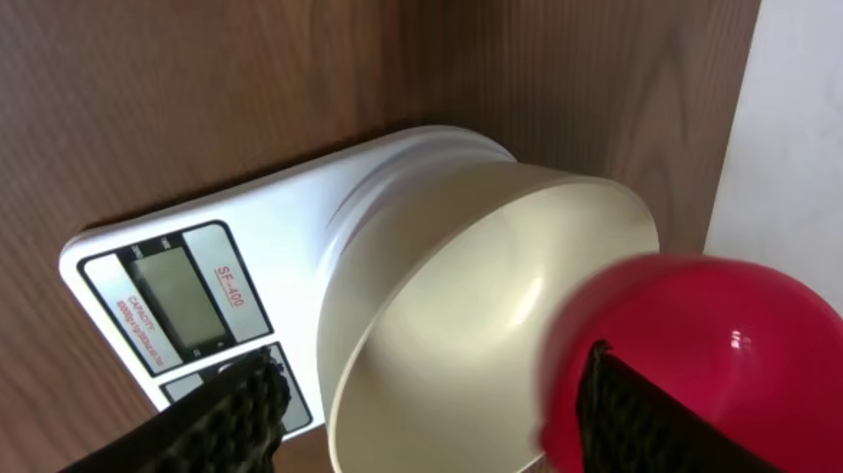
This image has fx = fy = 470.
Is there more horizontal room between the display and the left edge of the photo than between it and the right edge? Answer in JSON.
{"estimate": "no"}
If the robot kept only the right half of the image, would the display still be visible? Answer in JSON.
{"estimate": "no"}
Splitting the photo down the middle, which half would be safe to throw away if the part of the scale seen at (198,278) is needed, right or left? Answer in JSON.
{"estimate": "right"}
